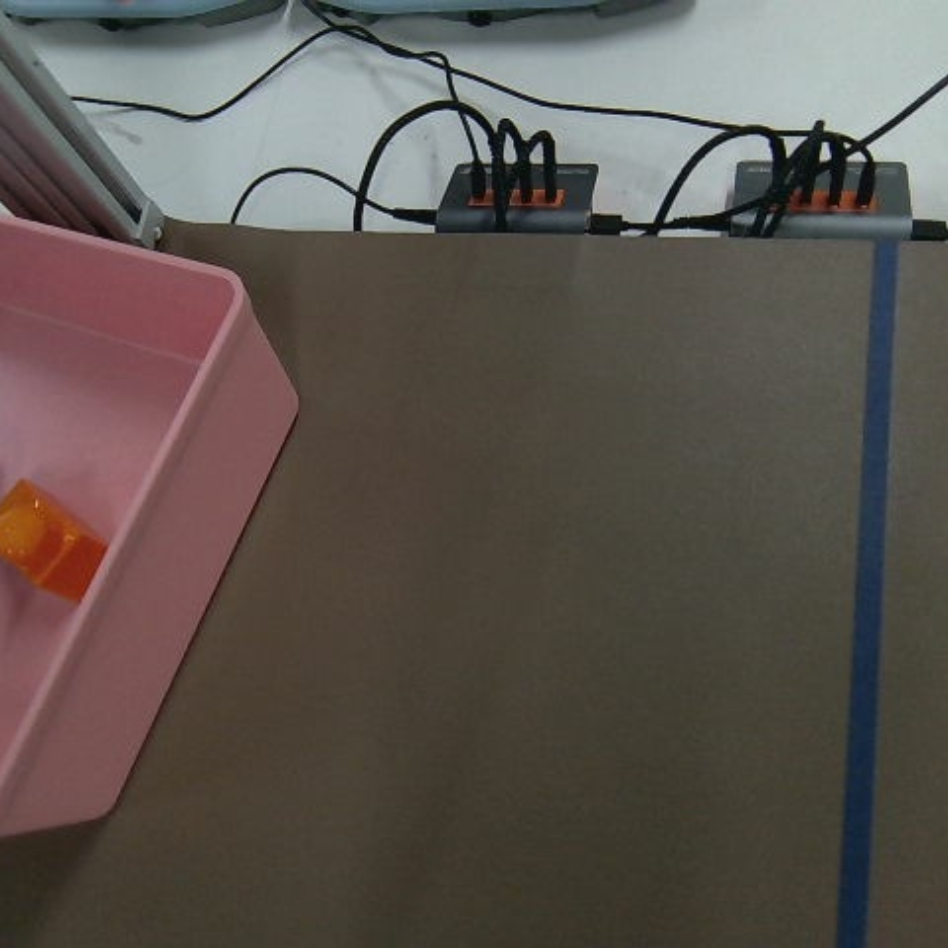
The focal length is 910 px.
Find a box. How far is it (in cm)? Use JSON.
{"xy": [111, 374], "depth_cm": 49.5}
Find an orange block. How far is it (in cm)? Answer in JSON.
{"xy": [42, 538], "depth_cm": 40.8}
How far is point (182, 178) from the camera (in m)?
0.680
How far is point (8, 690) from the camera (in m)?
0.444
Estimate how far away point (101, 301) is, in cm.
45.9
